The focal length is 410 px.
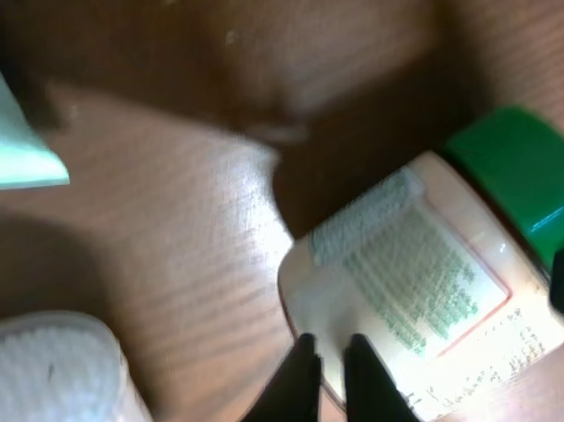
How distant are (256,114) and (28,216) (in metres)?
0.082

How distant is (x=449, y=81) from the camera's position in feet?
0.419

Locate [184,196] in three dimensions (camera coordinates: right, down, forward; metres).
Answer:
(-0.032, -0.005, 0.141)

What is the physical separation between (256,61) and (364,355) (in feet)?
0.289

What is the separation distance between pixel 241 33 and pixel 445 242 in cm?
8.1

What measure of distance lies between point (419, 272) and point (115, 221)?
102 millimetres

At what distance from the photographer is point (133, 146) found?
0.434 feet

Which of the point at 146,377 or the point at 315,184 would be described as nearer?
the point at 315,184

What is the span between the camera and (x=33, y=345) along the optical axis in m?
0.147

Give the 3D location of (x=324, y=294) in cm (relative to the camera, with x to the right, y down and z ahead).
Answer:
(1.1, 2.2, 10.5)

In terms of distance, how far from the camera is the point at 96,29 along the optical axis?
11.6cm

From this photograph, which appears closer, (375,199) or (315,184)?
(375,199)

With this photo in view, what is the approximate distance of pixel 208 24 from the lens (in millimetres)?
117

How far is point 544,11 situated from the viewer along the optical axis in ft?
0.389

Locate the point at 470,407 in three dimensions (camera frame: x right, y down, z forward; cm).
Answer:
(10.5, 11.0, 21.4)

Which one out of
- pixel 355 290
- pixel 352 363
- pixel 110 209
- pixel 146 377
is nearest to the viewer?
pixel 352 363

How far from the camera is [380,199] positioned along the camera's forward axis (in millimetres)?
110

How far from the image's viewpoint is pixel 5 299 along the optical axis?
6.16 inches

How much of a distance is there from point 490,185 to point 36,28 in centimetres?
12.5

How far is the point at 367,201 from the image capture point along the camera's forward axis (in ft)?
0.374

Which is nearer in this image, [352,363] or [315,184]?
[352,363]

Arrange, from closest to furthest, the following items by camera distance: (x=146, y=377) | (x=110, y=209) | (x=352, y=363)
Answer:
(x=352, y=363)
(x=110, y=209)
(x=146, y=377)
